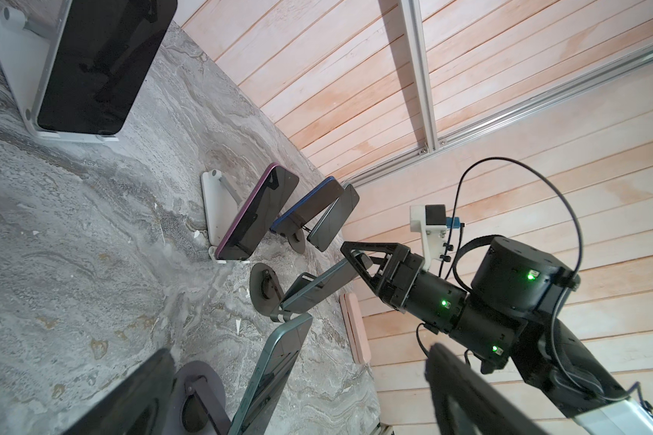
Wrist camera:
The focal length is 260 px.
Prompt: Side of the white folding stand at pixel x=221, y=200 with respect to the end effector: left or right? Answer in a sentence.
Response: Measured against the claw, the white folding stand at pixel x=221, y=200 lies left.

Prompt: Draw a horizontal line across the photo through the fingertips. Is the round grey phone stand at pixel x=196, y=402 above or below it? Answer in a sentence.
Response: In the photo, the round grey phone stand at pixel x=196, y=402 is below the fingertips.

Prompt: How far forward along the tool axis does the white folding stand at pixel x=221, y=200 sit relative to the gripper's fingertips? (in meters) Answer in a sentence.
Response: Looking down the gripper's axis, the fingertips are behind the white folding stand at pixel x=221, y=200 by 0.313 m.

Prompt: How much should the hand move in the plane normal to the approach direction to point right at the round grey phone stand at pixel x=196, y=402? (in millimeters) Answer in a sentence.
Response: In the tool frame, pointing the fingers straight at the round grey phone stand at pixel x=196, y=402 calls for a shift of 105 mm to the left and 197 mm down.

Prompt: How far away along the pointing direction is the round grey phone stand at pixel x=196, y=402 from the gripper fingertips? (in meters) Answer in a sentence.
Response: The approach depth from the fingertips to the round grey phone stand at pixel x=196, y=402 is about 0.097 m.

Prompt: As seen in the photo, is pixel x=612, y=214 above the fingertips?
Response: Yes.

